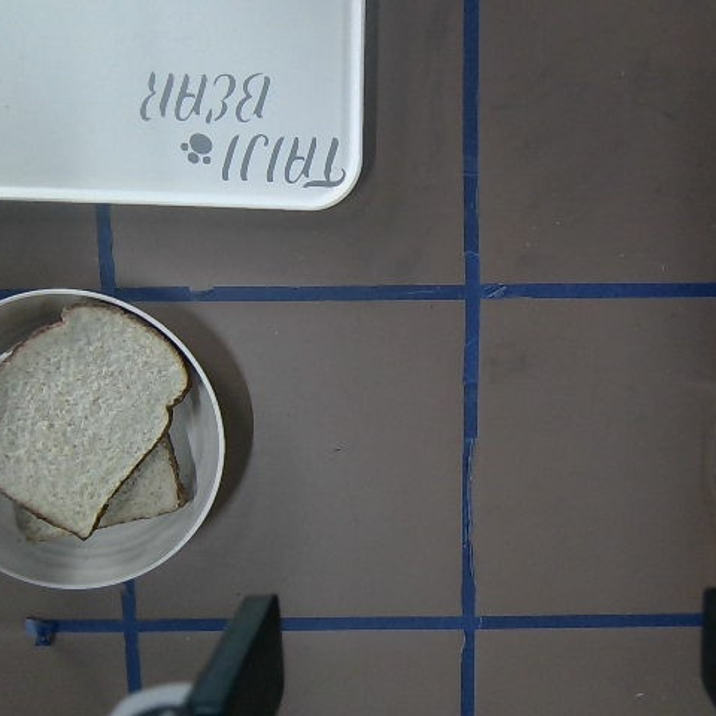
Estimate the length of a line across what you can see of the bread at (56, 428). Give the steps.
Actual size ≈ 13.4 cm
Opposite edges: (7, 494), (138, 320)
Size in pixels = √((138 − 7)² + (494 − 320)²) = 218 px
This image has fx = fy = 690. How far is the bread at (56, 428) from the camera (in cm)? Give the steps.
Depth = focal length × actual size / size in pixels = 690 × 13.4 / 218 = 42.4 cm
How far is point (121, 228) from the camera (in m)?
0.462
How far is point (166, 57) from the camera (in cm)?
44.5
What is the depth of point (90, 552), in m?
0.485
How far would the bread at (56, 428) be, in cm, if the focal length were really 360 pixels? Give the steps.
Depth = focal length × actual size / size in pixels = 360 × 13.4 / 218 = 22.1 cm
